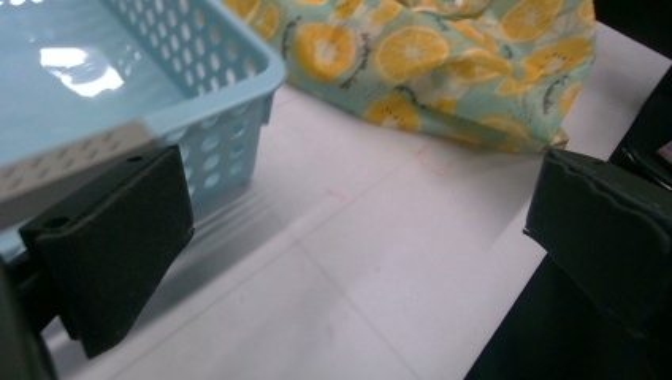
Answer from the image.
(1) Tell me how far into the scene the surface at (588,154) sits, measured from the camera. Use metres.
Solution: Its depth is about 0.305 m.
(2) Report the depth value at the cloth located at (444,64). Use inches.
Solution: 9.1 in from the camera.
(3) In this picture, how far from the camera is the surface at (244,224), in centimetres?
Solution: Depth: 19.5 cm.
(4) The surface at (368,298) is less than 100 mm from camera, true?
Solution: No
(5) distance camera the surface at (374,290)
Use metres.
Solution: Somewhere near 0.189 m.
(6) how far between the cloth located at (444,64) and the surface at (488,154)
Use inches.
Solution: That's roughly 3.4 in.
